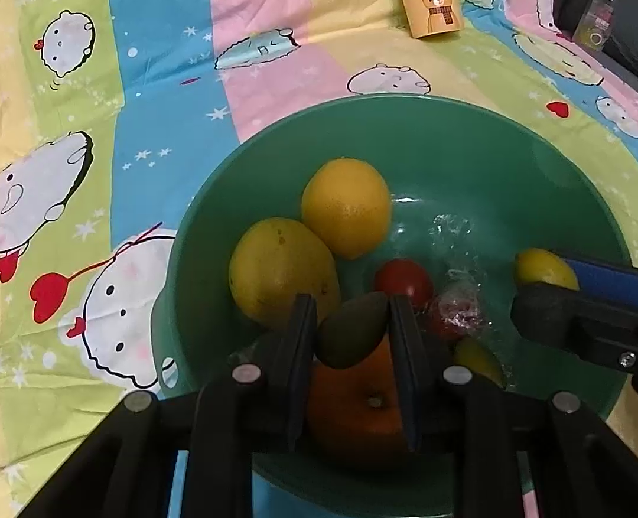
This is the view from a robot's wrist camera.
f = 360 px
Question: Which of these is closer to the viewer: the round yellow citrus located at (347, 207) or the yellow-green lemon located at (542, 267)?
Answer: The yellow-green lemon

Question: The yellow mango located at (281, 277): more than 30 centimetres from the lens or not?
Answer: No

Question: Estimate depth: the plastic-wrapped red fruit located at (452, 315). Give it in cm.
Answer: Roughly 16.8 centimetres

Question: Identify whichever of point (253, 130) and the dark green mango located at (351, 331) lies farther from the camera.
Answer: Point (253, 130)

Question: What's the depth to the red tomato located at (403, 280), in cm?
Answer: Roughly 18.5 centimetres

